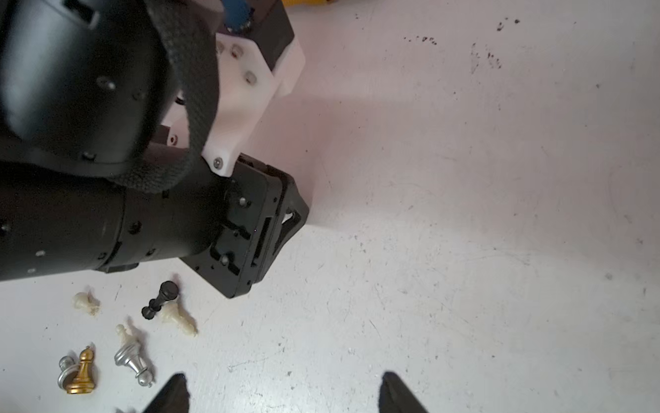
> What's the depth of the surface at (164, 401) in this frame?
about 77 mm
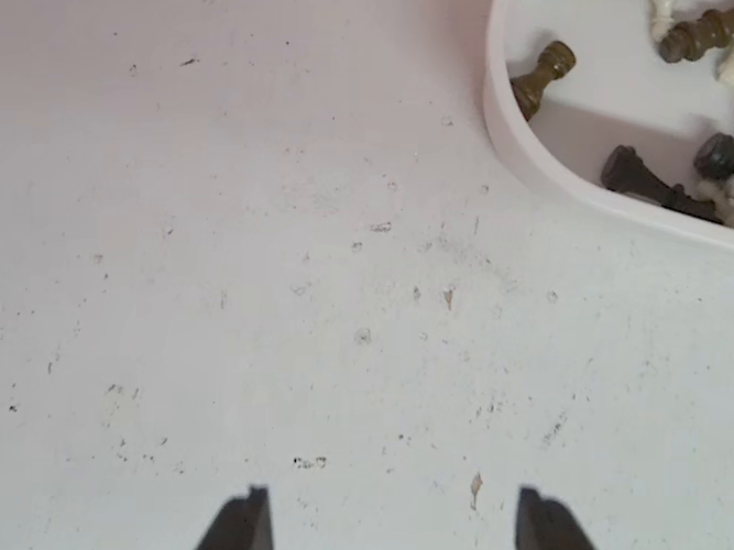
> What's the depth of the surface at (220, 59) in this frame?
about 286 mm
